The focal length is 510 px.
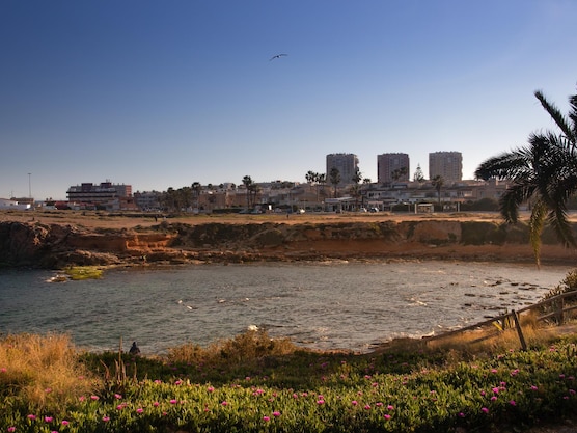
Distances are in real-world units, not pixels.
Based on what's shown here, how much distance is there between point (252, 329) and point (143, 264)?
30.4 meters

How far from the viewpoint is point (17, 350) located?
914 centimetres

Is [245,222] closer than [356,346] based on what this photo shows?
No

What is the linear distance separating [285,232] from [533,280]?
2710cm

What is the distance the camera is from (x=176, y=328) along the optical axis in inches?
892

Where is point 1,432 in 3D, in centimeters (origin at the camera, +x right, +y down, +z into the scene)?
(-306, 230, 540)

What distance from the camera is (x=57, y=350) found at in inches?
381

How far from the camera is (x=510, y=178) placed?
48.9ft

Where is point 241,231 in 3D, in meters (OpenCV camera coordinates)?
(-5.49, 1.69, 59.44)

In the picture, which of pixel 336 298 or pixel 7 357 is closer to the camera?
pixel 7 357

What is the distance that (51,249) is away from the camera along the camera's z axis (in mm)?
52278

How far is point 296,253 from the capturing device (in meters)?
53.5

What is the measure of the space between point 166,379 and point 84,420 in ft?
16.3

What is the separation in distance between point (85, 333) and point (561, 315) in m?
18.1

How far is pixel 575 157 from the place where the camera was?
13.9m

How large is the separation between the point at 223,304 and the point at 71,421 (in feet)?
76.1

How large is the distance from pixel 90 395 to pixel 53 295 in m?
28.9

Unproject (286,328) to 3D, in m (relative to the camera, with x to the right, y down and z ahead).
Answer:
(-0.07, 4.94, 22.60)

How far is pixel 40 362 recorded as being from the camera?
8.57m

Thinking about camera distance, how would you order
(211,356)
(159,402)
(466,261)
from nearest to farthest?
1. (159,402)
2. (211,356)
3. (466,261)

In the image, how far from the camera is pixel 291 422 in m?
5.90

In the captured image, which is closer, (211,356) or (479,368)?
(479,368)

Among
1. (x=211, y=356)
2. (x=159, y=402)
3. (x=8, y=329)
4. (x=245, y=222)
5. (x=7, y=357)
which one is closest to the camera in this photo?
(x=159, y=402)
